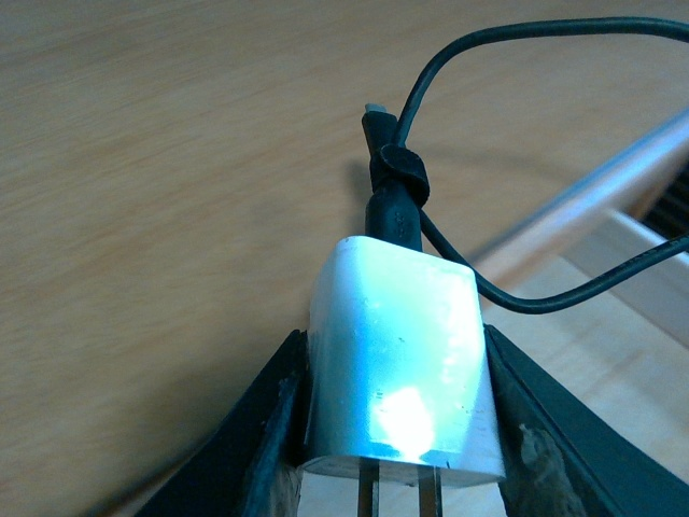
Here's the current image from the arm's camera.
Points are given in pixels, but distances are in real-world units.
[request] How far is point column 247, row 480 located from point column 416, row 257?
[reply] They're about 2.1 inches apart.
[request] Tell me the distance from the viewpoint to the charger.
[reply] The camera is 3.0 inches from the charger.
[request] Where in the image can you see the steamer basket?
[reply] I can't tell, because I don't see any steamer basket.
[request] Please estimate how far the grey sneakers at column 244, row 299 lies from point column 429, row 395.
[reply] This photo doesn't show any grey sneakers.
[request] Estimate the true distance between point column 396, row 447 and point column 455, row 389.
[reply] Looks like 0.6 inches.
